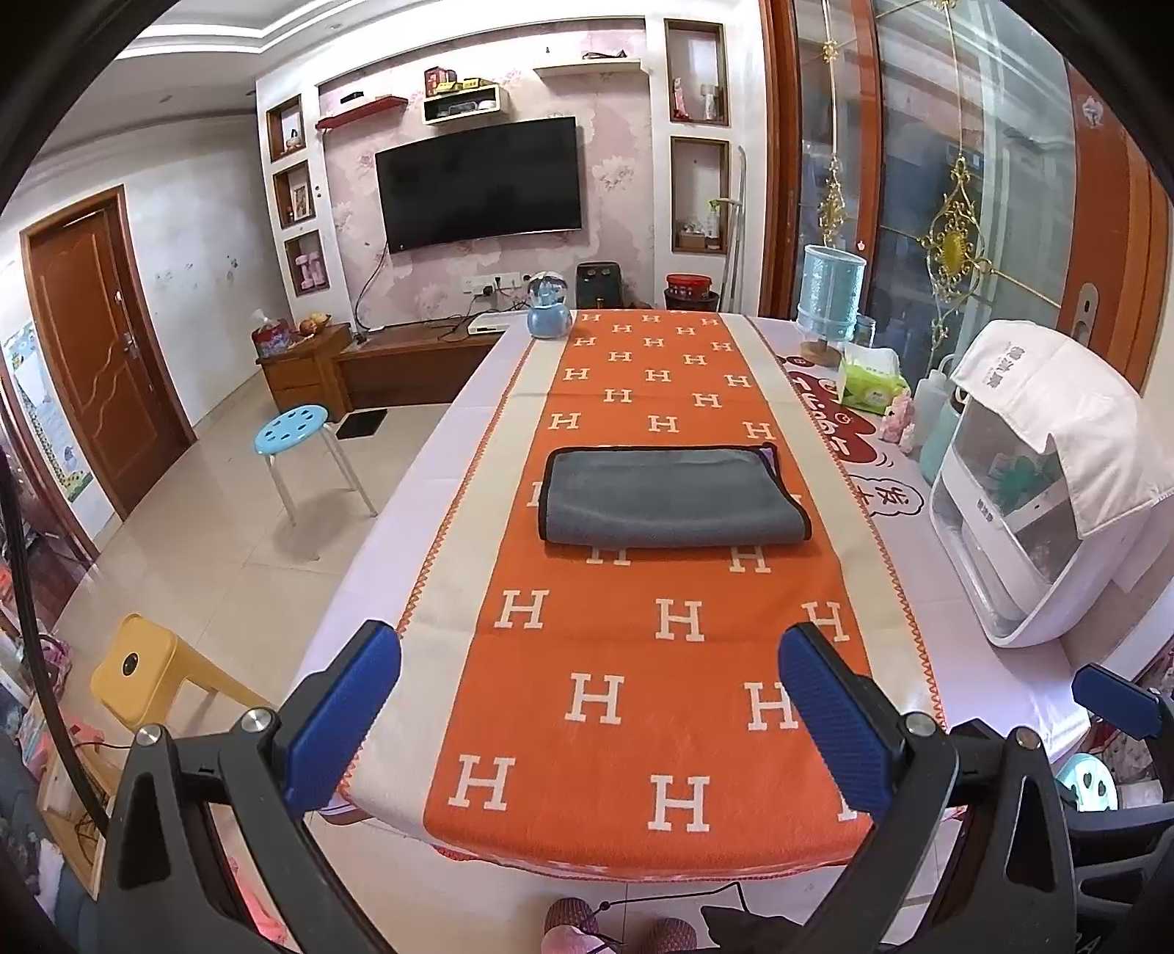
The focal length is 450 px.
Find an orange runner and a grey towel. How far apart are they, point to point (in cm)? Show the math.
Orange runner: at (625, 733), depth ≈ 32.2 cm
Grey towel: at (609, 498), depth ≈ 52.0 cm
Offset in the image plane ≈ 18.5 cm
Depth offset = 52.0 − 32.2 = 19.8 cm
Total distance = √(offset in the image plane² + depth offset²) = √(18.5² + 19.8²) = 27.1 cm
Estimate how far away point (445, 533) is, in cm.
51.0
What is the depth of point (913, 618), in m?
0.37
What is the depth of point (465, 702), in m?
0.35
